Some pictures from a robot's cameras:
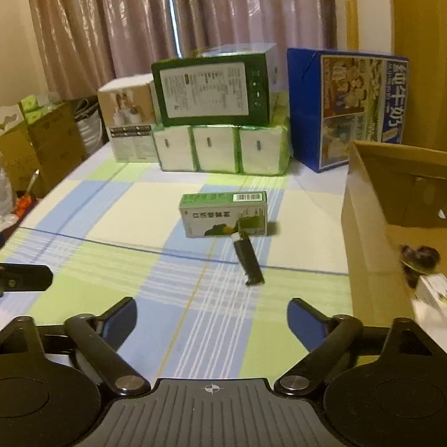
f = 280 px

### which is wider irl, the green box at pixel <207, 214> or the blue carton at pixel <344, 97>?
the blue carton

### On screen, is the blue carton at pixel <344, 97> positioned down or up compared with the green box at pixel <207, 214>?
up

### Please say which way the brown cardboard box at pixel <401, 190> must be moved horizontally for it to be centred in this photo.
left

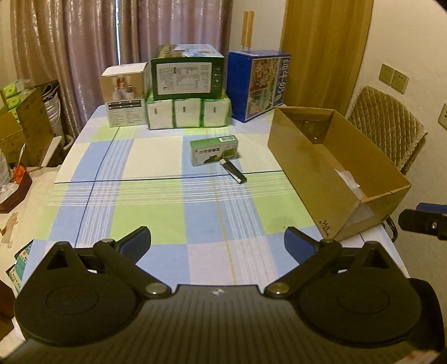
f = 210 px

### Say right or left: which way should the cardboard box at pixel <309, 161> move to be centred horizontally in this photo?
left

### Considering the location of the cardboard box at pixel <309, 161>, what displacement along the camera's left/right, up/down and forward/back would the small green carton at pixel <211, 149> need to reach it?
right: 20.3 cm, down: 3.3 cm, back: 9.8 cm

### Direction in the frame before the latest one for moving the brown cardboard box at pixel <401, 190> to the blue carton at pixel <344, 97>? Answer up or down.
up

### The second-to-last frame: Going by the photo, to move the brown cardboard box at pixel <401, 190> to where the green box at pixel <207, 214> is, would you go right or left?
left

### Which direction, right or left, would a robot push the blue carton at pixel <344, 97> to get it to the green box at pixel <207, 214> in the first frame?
left

